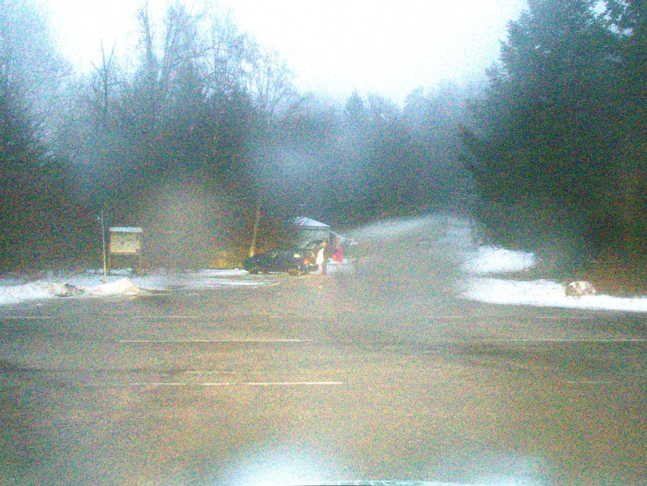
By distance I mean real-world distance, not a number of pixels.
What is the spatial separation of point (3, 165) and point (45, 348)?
18.7 metres

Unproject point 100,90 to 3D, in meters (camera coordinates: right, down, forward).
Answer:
(-11.02, -7.17, 32.45)

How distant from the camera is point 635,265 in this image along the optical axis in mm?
25453

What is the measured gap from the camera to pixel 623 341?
35.1 feet

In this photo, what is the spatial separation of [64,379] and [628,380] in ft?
21.4

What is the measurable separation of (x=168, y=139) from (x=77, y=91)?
5767mm

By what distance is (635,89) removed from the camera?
31.8m

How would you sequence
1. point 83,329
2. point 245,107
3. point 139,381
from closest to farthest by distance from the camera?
point 139,381
point 83,329
point 245,107

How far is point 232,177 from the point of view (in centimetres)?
3625

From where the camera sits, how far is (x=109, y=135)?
93.1 feet

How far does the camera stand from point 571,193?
114 ft

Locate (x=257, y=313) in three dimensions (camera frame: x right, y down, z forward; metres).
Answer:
(-1.51, 1.54, 14.96)

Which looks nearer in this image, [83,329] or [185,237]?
[83,329]

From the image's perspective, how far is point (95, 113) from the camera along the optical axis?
108ft

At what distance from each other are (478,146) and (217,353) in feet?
100

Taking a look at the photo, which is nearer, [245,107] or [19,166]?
[19,166]

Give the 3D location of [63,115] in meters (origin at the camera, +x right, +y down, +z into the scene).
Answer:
(-10.09, -4.73, 25.55)

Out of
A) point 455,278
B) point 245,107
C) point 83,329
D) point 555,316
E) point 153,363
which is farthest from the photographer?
point 245,107

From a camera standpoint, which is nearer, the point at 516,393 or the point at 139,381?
the point at 516,393

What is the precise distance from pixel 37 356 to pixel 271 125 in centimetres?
3264

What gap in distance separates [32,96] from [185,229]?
11539mm

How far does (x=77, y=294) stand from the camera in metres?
21.5

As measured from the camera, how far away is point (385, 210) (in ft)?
226
